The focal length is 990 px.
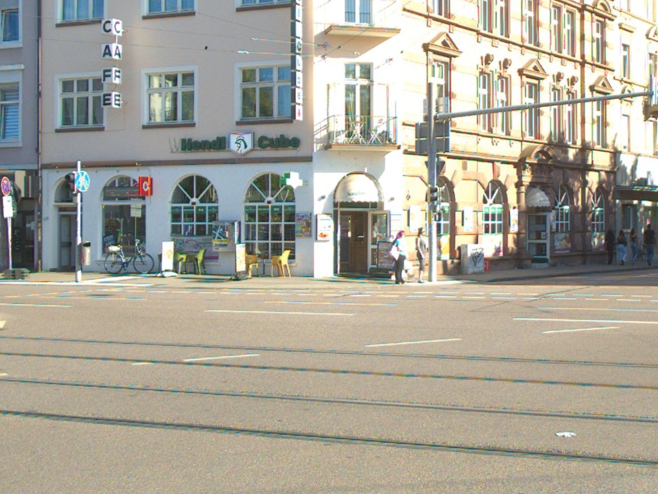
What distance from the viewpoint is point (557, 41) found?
4413cm

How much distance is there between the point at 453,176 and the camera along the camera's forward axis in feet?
121

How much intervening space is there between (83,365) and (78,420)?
9.79 feet

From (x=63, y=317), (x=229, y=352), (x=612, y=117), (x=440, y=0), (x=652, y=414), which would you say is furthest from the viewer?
(x=612, y=117)

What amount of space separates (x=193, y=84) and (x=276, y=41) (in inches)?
148

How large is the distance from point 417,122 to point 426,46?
2760 mm

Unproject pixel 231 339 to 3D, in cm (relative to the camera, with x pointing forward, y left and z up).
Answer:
(1327, 129, -116)

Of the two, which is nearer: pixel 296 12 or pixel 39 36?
pixel 296 12

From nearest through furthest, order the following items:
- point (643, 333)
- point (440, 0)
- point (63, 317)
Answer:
point (643, 333) < point (63, 317) < point (440, 0)

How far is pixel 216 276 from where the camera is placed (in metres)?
34.1

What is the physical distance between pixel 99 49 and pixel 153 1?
8.79ft

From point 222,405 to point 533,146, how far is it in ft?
114

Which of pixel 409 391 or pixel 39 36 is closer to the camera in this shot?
pixel 409 391

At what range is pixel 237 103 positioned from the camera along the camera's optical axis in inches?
1368

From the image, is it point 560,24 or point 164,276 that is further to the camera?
point 560,24

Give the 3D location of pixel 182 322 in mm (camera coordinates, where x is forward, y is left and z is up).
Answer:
(15858, 2321, -1133)

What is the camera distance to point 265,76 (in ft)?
114

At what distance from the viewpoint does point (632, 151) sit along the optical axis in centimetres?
4966

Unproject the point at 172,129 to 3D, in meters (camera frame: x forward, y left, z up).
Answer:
(35.70, 5.60, 4.05)

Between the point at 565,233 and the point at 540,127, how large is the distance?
5.35 metres

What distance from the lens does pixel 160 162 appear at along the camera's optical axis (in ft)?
118

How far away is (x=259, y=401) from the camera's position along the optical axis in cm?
866

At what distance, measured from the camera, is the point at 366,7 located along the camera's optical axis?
34.0m
